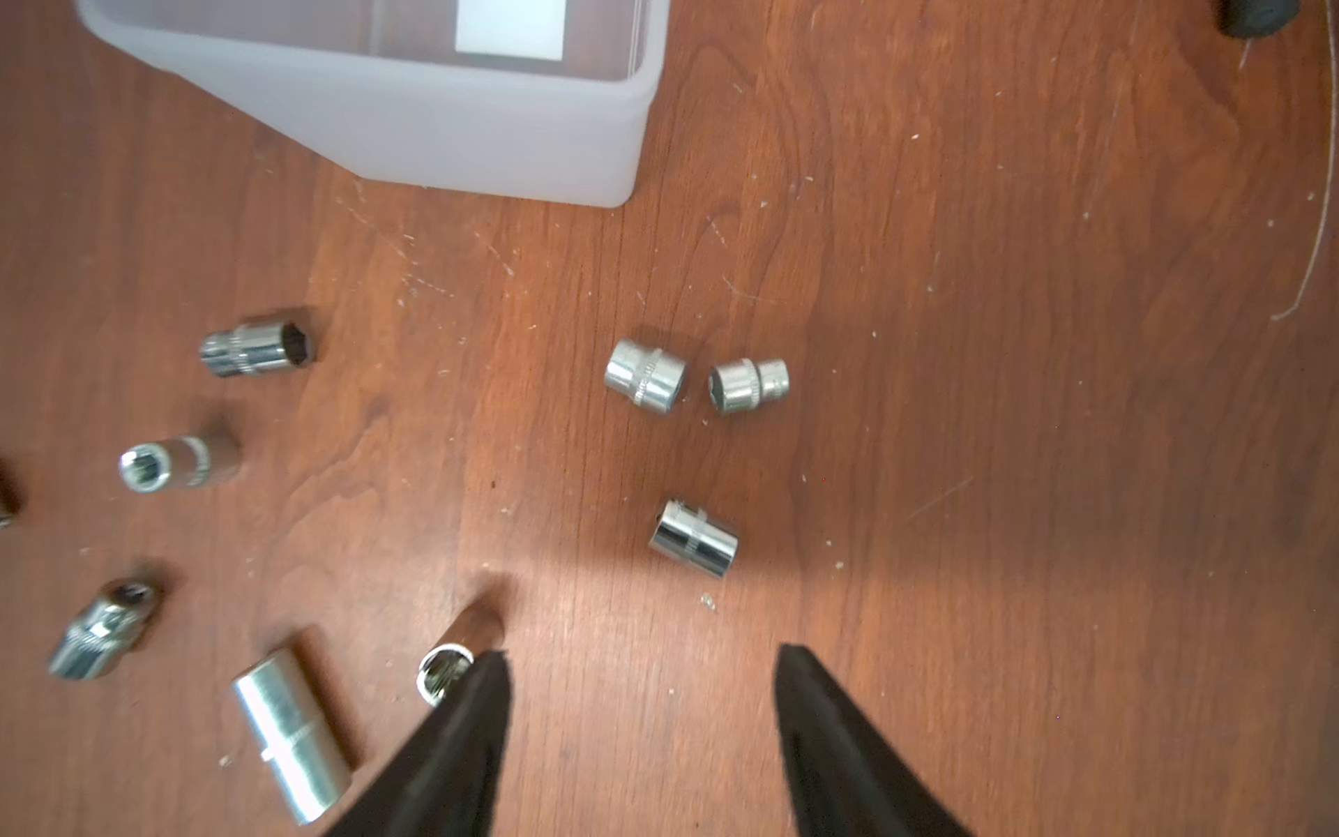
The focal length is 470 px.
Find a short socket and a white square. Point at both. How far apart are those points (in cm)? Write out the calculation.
Short socket: at (644, 373), depth ~ 14.4 cm
White square: at (532, 36), depth ~ 15.7 cm
Difference across the image ~ 11.3 cm
Depth difference = 15.7 - 14.4 = 1.3 cm
Distance = sqrt(difference across the image**2 + depth difference**2) = sqrt(11.3**2 + 1.3**2) = 11.4 cm
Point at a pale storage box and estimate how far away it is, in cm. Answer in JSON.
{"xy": [495, 97], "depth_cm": 8.9}
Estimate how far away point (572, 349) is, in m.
0.161
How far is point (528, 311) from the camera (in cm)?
16.1
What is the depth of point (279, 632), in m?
0.161
